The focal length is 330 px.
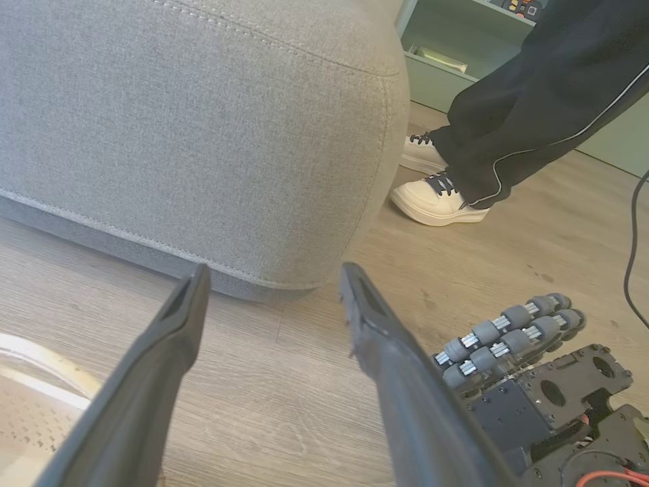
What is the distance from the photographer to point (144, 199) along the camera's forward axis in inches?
11.56

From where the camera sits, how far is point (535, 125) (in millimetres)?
680

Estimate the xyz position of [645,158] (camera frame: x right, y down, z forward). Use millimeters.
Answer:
(1754, -465, 1919)

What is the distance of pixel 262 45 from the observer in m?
0.231

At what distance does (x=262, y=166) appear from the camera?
266 millimetres

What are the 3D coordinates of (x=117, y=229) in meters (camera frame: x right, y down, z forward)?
(-0.218, -0.014, 0.325)

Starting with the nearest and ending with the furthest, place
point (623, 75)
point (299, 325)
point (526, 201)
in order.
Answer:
1. point (299, 325)
2. point (623, 75)
3. point (526, 201)

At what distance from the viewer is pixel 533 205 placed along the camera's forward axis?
1.162 meters

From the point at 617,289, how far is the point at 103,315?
3.902 feet

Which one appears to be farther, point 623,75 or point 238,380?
point 623,75

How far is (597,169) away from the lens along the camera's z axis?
71.61 inches

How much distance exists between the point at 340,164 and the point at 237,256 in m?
0.141

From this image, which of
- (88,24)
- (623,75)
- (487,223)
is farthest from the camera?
(487,223)

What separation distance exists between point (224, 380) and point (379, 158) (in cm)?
30.4

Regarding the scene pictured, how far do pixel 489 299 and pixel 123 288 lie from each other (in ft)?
2.190

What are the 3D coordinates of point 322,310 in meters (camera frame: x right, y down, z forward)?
(-0.005, 0.104, 0.518)

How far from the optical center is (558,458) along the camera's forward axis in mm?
316

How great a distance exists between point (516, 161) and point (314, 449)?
706 millimetres

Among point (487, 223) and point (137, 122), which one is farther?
point (487, 223)

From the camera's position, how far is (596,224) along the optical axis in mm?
1232

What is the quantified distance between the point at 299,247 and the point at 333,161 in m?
0.093

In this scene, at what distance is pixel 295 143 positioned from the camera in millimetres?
256

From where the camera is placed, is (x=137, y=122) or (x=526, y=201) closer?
(x=137, y=122)
